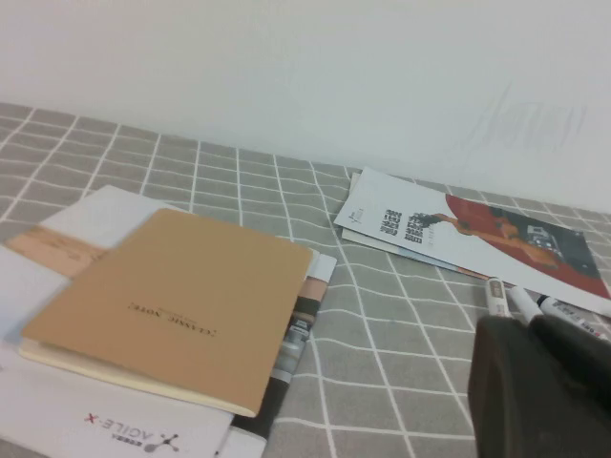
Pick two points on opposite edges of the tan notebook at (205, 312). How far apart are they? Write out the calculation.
Real size ≈ 14.8 cm
Endpoints: (77, 276), (283, 335)
Apparent size = sqrt((283 - 77)^2 + (335 - 276)^2) = 214 px
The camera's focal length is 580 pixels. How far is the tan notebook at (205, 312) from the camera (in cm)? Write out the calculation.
Distance = focal length * real size / apparent size = 580 * 14.8 / 214 = 40.1 cm
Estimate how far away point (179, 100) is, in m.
0.709
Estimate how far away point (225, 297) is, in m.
0.415
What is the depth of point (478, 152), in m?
0.776
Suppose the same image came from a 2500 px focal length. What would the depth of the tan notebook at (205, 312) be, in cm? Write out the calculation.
Distance = focal length * real size / apparent size = 2500 * 14.8 / 214 = 172.9 cm
